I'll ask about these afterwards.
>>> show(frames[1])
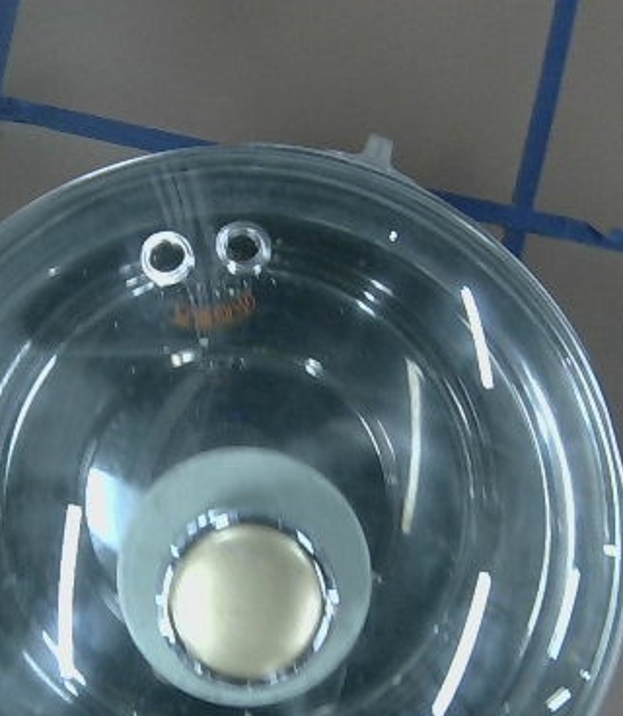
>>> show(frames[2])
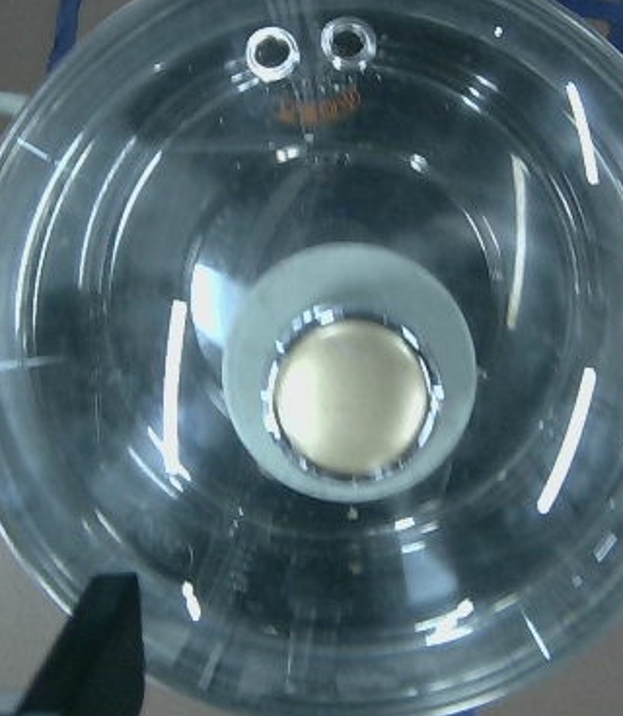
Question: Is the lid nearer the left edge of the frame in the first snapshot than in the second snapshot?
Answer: yes

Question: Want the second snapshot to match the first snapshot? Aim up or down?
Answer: up

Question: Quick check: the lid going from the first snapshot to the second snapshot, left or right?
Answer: right

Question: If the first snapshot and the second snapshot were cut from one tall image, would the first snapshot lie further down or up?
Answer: up

